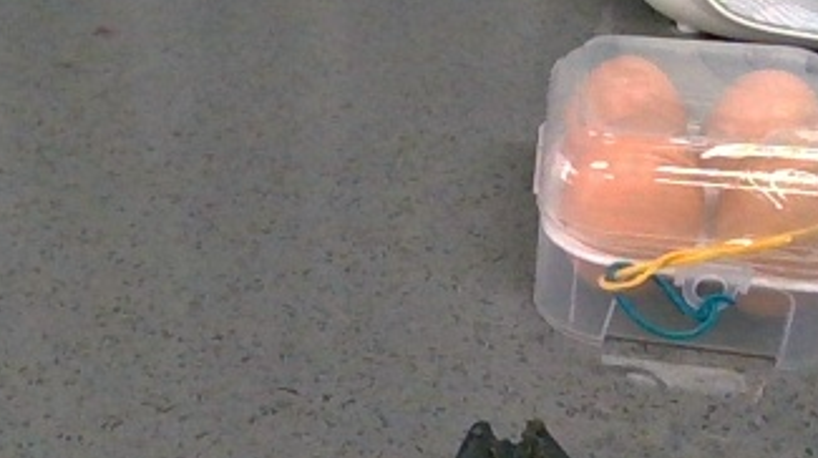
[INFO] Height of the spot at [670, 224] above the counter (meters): 0.045
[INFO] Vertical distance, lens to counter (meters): 0.189
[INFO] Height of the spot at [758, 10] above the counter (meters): 0.032
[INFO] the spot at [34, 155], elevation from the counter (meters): 0.000
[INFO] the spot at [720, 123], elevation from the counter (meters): 0.055
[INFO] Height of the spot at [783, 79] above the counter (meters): 0.063
